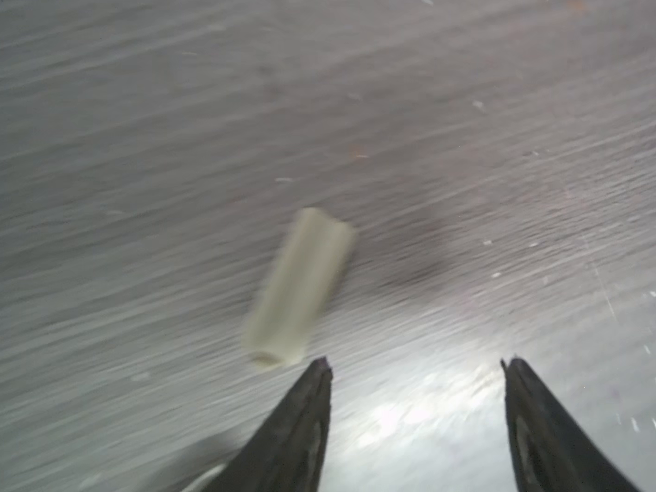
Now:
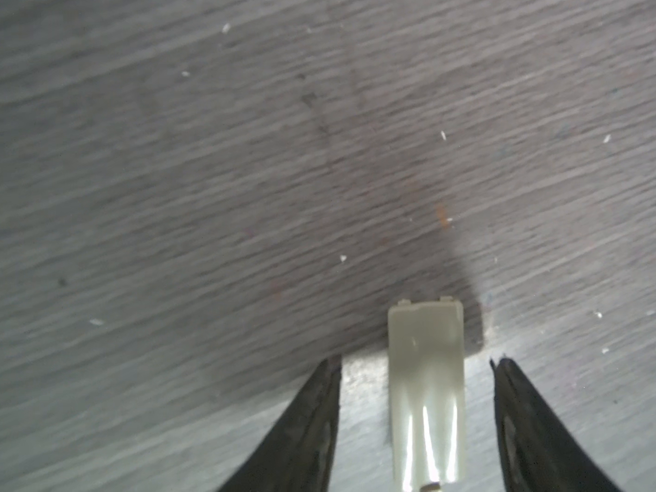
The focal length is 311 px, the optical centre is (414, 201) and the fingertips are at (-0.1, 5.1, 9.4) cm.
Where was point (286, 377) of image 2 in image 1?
[238, 268]
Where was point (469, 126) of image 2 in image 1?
[374, 91]
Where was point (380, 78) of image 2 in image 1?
[312, 58]
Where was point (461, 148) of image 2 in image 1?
[368, 105]
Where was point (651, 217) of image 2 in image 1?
[522, 164]
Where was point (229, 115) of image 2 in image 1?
[213, 79]
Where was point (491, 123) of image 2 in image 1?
[389, 90]
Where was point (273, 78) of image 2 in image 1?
[243, 57]
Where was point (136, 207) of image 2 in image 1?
[150, 134]
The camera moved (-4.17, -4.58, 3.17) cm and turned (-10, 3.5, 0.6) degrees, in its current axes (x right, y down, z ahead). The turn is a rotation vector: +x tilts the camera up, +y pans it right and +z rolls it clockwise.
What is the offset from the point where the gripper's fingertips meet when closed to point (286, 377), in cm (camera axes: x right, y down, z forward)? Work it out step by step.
In image 1: (238, 268)
Lens distortion: small
Without the rotation = (238, 268) rotated by (10, -3.5, -0.6) degrees = (217, 216)
Disparity in y = 216 - 377 = -161 px
Pixels from centre = 216 - 201 = 15 px
Depth = (focal length × move down - pixels from centre × move ahead) / disparity = (311 × (-4.58) - 15 × 3.17) / (-161) = (-1424.38 - 47.55) / (-161) = -1471.93 / (-161) = 9.1 cm
Right of the camera ≈ -3.8 cm
Down from the camera ≈ 4.8 cm
From the fingertips = (right, down, depth) - fingertips = (-3.8, 4.8, 9.1) - (-0.1, 5.1, 9.4) = (-3.7, -0.3, -0.3) cm
If I closed now, would that point be between the fingertips? maybe
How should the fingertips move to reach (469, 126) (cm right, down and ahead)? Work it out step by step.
In image 1: (374, 91)
Lens distortion: small
Without the rotation = (374, 91) rotated by (10, -3.5, -0.6) degrees = (349, 24)
Disparity in x = 349 - 469 = -120 px
Pixels from centre = 349 - 414 = -65 px
Depth = (focal length × move right - pixels from centre × move ahead) / disparity = (311 × (-4.17) - (-65) × 3.17) / (-120) = (-1296.87 - (-206.05)) / (-120) = -1090.82 / (-120) = 9.1 cm
Right of the camera ≈ 1.6 cm
Down from the camera ≈ -2.0 cm
From the fingertips = (right, down, depth) - fingertips = (1.6, -2.0, 9.1) - (-0.1, 5.1, 9.4) = (1.7, -7.1, -0.3) cm
If I closed now, would that point be between the fingertips? no
